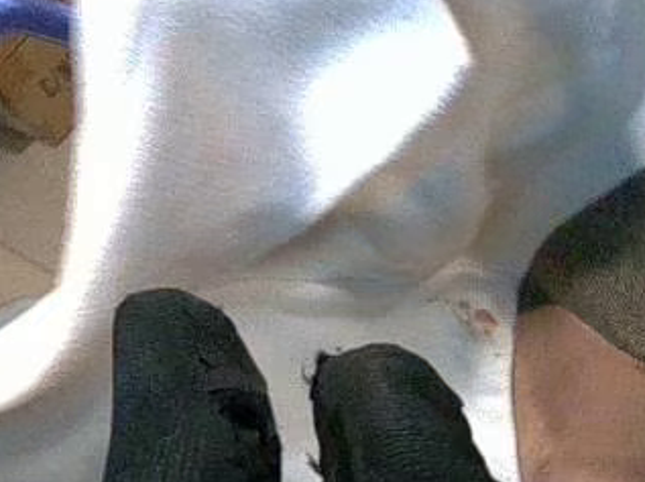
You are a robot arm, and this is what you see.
Can you tell how far the surface at (x=245, y=383) is from the camera in centimeters? Answer: 7.8 centimetres
what's the real distance the surface at (x=155, y=442) to the surface at (x=434, y=468)
Answer in centimeters. Answer: 2.3 centimetres
Camera-to-surface at (x=434, y=468) range in centimeters? Answer: 6.9 centimetres
When you look at this picture and think about how far things are from the camera, which would you say is nearer, the surface at (x=155, y=442) or the surface at (x=220, y=332)? Answer: the surface at (x=155, y=442)
Is it the case that the surface at (x=184, y=426) lies farther from the camera than the surface at (x=241, y=354)? Yes or no? Answer: no
Could you check if the surface at (x=161, y=363) is closer to the camera than 19 centimetres? Yes or no? Answer: yes
Based on this photo, what's the distance between the surface at (x=161, y=363) and the surface at (x=220, y=332) in centimeters? Answer: 1.1 centimetres
